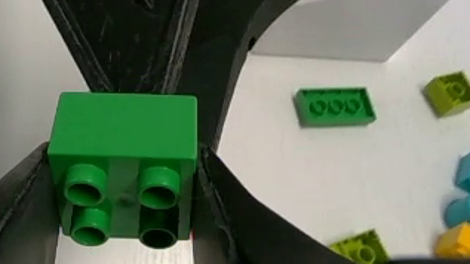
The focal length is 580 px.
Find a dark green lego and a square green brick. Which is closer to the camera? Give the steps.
Dark green lego: pixel (123, 149), depth ≈ 12.1 cm
Square green brick: pixel (449, 92), depth ≈ 51.5 cm
Compare the depths: 12.1 < 51.5
Closer: dark green lego
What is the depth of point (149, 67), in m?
0.149
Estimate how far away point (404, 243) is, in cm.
45.2
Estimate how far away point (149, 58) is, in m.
0.150
